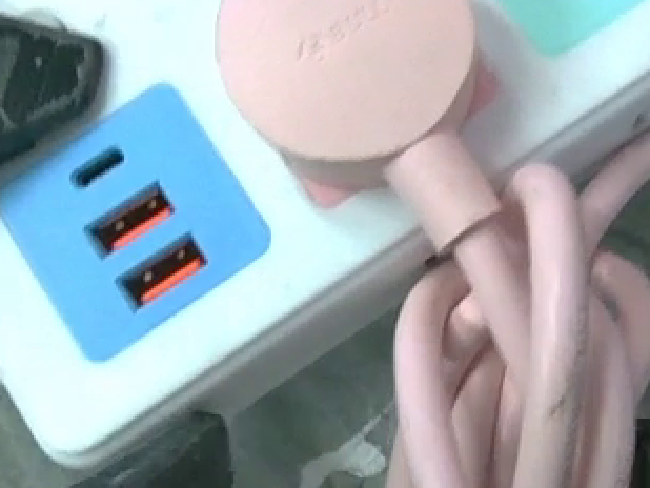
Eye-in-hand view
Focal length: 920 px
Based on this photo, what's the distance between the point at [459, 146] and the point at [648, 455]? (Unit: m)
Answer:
0.049 metres
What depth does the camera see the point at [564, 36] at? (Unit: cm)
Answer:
13.2 centimetres
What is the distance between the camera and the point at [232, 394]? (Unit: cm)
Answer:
14.3 centimetres
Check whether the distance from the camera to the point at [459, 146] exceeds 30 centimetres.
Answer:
no
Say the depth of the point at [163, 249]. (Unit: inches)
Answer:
5.6 inches
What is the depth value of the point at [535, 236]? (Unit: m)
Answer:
0.117 metres
